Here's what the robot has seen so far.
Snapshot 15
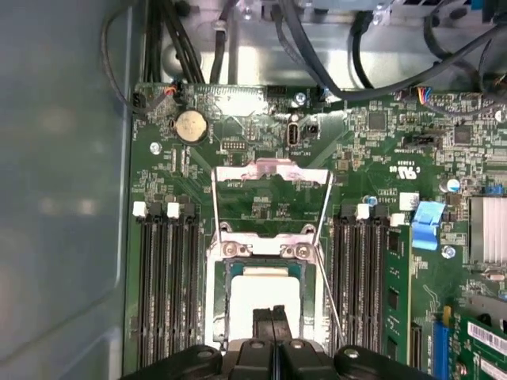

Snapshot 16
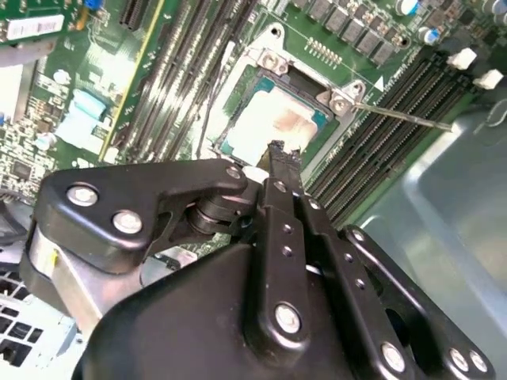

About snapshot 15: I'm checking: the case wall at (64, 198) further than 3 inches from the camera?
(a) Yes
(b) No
(a) Yes
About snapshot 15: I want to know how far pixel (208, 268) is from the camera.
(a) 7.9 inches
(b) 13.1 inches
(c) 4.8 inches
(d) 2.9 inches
(a) 7.9 inches
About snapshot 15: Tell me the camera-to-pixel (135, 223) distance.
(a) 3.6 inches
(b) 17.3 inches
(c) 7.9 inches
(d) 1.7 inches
(c) 7.9 inches
